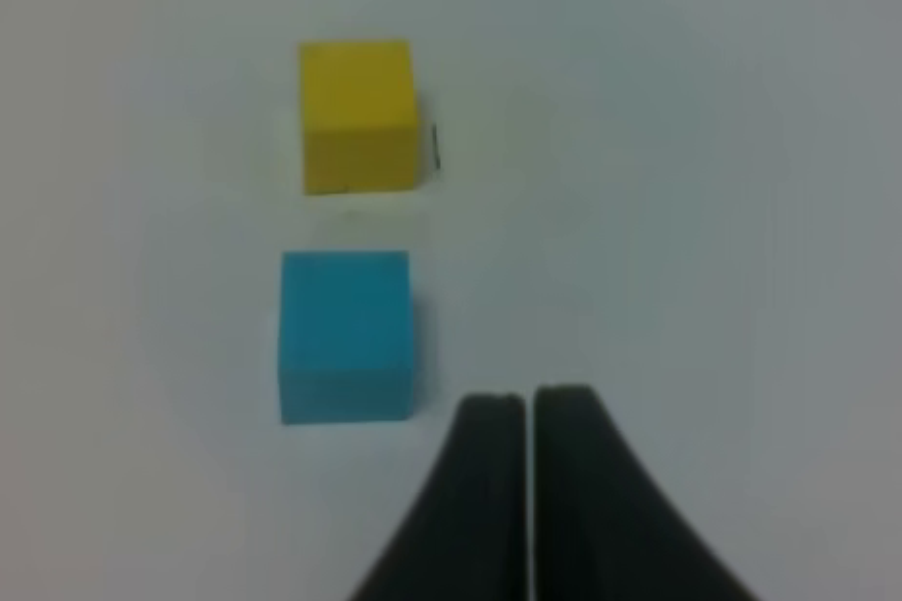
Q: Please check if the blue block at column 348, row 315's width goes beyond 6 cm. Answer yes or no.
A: no
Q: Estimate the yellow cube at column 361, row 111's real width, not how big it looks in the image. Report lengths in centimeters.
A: 3.8 cm
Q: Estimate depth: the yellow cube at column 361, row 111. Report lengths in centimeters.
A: 38.8 cm
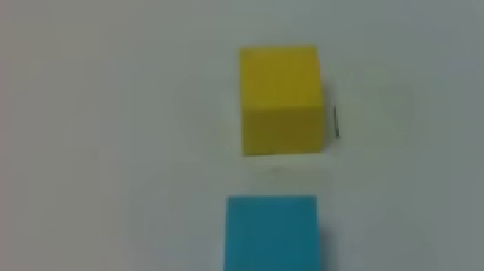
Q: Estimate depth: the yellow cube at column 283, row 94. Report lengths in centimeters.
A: 38.9 cm
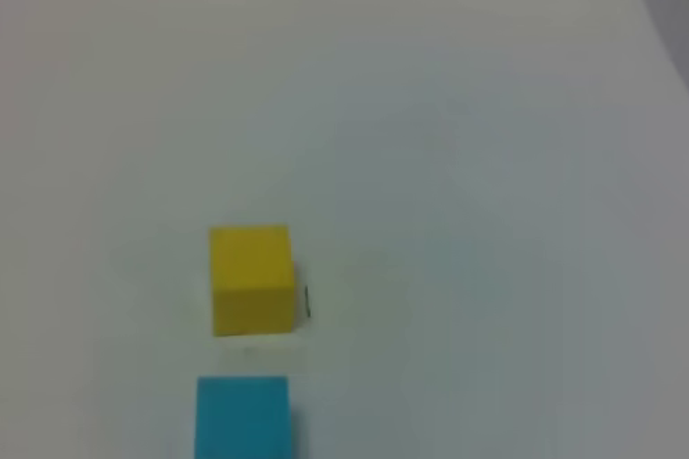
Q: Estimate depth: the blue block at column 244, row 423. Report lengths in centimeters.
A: 34.2 cm
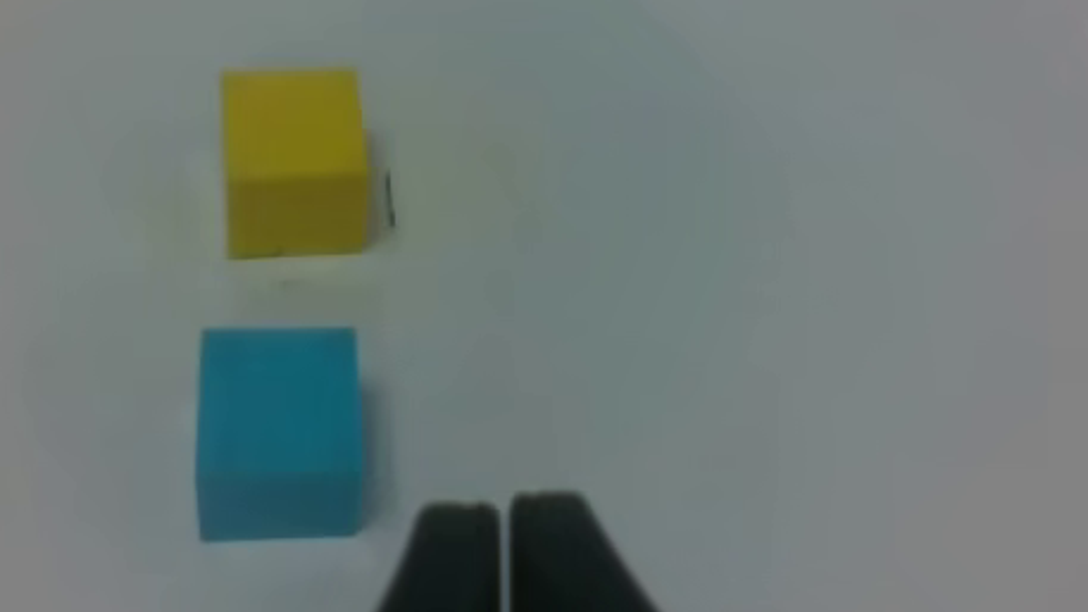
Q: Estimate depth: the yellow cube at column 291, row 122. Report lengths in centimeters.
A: 39.5 cm
